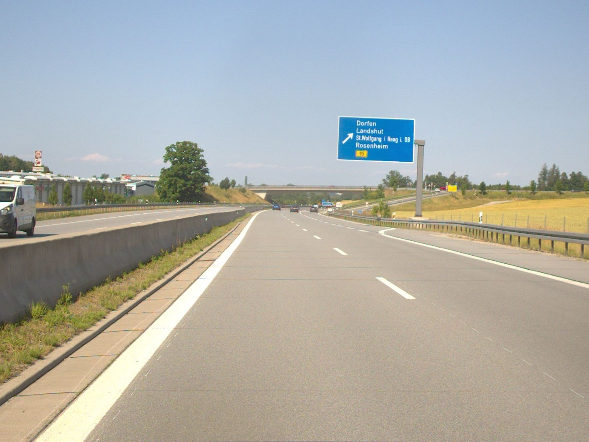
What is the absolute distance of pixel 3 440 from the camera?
27.1 feet

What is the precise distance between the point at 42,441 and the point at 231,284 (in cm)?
1497

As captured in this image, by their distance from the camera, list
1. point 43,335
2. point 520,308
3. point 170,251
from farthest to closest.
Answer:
point 170,251, point 520,308, point 43,335

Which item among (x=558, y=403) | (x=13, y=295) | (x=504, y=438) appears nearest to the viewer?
(x=504, y=438)

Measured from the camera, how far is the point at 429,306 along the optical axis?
18.9m

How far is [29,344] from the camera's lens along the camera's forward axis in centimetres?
1269

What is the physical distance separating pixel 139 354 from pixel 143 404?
3119 mm

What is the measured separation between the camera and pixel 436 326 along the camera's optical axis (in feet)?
51.7

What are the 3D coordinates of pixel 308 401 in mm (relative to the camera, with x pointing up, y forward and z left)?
(-1385, 9763, -107)

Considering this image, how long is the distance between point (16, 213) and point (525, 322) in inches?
1282

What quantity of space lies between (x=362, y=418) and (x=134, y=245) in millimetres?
17661

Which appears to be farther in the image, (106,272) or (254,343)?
(106,272)

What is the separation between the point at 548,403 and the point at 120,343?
557cm

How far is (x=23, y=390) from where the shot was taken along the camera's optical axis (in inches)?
399

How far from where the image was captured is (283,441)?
8046 mm

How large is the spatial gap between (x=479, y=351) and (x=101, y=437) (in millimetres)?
5782

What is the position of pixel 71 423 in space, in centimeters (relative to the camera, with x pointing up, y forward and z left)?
(-138, 871, 154)

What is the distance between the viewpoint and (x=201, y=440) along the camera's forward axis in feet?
27.0

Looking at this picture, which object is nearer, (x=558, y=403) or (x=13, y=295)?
(x=558, y=403)

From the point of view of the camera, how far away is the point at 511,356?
41.5 ft

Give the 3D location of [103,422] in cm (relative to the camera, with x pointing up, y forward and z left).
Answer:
(-139, 876, 133)

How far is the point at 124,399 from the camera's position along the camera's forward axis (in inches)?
384

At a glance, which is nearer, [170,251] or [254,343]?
[254,343]
